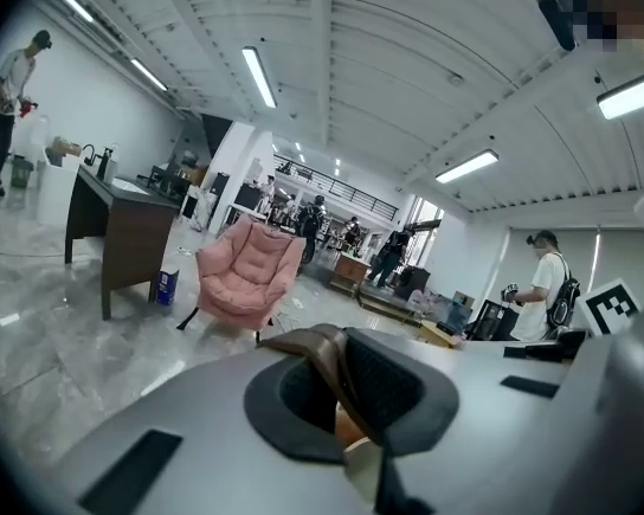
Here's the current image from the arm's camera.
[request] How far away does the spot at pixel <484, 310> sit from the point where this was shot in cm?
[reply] 170
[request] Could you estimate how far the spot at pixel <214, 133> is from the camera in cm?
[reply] 402
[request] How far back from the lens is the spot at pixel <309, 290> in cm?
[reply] 289
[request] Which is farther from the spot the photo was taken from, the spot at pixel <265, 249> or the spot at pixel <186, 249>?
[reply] spot at pixel <186, 249>
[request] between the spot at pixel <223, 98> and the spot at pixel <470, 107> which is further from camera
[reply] spot at pixel <223, 98>
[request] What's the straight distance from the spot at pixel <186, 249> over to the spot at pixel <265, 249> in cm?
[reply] 159
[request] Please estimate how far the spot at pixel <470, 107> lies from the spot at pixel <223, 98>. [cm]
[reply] 455
